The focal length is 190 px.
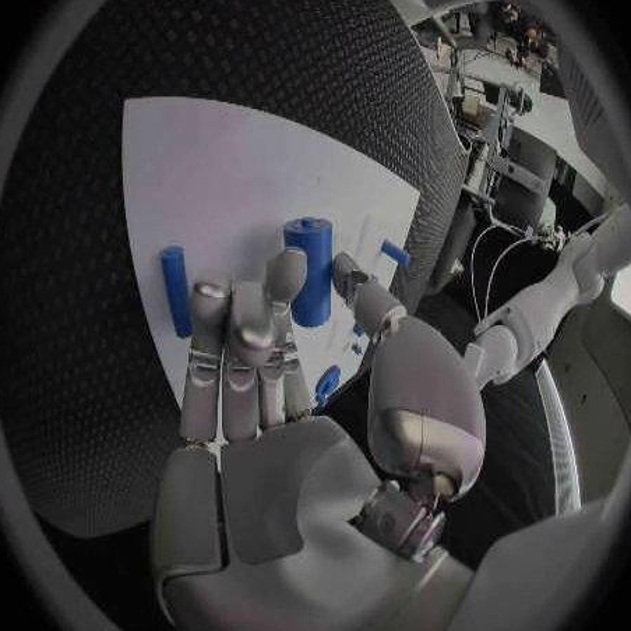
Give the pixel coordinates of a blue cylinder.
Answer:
(309, 268)

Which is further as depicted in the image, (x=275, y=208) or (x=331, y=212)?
(x=331, y=212)

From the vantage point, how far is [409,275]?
0.431 metres

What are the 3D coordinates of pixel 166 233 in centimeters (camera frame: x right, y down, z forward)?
(-9.0, -3.9, 8.8)

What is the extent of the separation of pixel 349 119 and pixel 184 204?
14.8 cm

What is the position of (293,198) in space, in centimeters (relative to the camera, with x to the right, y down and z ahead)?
(-1.7, -7.4, 13.7)

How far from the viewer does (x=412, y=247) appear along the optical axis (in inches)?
14.20

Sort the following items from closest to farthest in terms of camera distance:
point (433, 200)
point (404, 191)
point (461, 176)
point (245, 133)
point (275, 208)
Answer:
point (245, 133) → point (275, 208) → point (404, 191) → point (433, 200) → point (461, 176)

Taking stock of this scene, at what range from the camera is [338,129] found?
5.17 inches

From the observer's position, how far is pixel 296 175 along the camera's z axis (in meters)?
0.128

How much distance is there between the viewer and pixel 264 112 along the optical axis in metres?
0.091

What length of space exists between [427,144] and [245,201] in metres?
0.307

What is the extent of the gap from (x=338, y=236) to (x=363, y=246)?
0.167ft

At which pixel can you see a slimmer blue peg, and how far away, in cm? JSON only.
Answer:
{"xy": [175, 291], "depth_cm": 9.4}

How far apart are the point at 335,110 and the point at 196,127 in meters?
0.112

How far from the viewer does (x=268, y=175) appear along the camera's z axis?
0.115 meters

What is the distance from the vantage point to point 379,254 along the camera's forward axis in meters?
0.261

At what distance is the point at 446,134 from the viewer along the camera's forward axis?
25.0 centimetres

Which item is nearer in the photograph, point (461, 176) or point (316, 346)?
point (316, 346)
